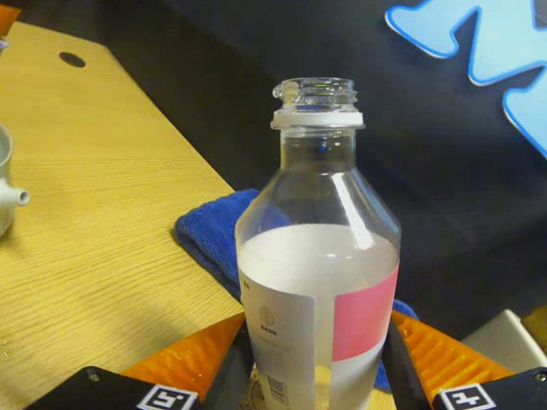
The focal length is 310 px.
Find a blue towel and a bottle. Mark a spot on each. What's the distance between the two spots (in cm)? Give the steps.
Blue towel: at (207, 225), depth ≈ 28.4 cm
Bottle: at (315, 227), depth ≈ 9.0 cm
Gap across the image ≈ 10.9 cm
Depth gap = 28.4 − 9.0 = 19.4 cm
Total distance = √(gap across the image² + depth gap²) = √(10.9² + 19.4²) = 22.3 cm
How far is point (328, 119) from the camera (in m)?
0.092
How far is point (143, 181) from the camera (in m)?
0.316
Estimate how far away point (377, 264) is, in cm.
9.1
